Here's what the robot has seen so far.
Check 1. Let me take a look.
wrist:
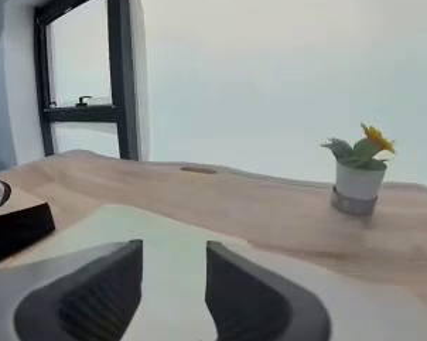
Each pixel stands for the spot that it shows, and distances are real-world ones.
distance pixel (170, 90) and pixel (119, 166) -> Around 52.8 cm
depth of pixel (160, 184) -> Around 57.2 cm
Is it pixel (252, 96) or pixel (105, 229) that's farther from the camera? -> Pixel (252, 96)
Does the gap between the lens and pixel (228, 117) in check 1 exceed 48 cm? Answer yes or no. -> Yes
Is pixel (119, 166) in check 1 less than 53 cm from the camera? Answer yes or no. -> No
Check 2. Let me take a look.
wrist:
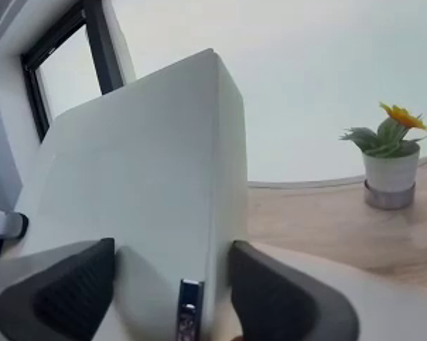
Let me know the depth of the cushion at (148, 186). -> Around 10.5 cm
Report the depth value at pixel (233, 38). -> Around 79.2 cm
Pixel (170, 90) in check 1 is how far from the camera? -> Around 103.2 cm
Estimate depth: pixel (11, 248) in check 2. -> Around 14.2 cm
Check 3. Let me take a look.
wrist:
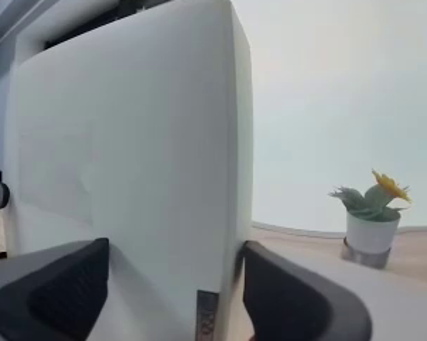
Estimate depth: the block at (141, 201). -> Around 9.3 cm
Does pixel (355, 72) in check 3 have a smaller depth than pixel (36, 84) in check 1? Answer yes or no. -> Yes
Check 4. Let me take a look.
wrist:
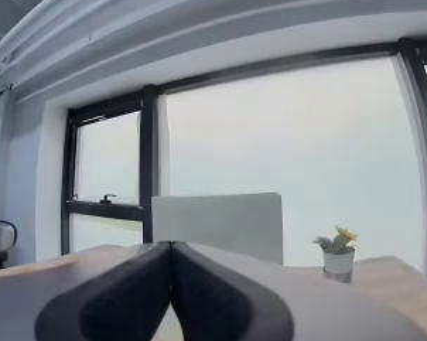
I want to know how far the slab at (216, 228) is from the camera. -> Around 38.6 cm
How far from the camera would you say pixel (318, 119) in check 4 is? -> Around 118.3 cm
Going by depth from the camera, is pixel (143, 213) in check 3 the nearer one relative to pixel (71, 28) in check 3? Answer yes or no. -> Yes
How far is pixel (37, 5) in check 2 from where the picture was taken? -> Around 69.9 cm
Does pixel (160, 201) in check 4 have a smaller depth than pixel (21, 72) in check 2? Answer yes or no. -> Yes
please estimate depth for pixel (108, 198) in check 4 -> Around 156.4 cm
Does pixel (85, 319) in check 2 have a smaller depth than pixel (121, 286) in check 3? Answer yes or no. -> Yes
